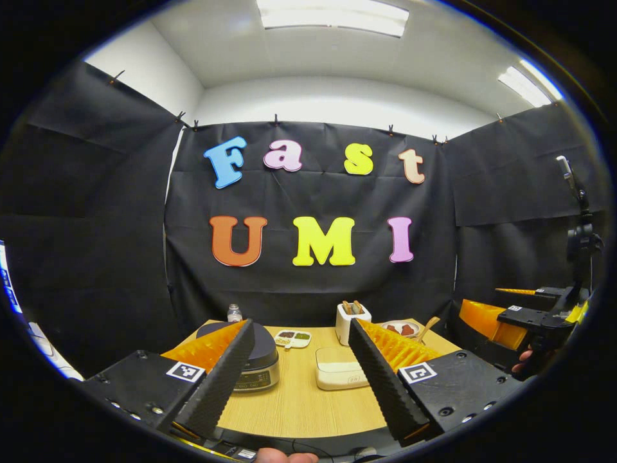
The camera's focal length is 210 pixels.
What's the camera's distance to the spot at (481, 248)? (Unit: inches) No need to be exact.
roughly 35 in
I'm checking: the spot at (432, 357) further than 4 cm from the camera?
yep
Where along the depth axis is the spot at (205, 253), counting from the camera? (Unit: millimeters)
roughly 1015 mm
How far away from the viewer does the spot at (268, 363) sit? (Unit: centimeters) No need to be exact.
roughly 38 cm
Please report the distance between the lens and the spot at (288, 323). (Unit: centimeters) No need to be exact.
roughly 100 cm
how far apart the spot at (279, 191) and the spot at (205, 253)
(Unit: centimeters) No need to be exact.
roughly 57 cm
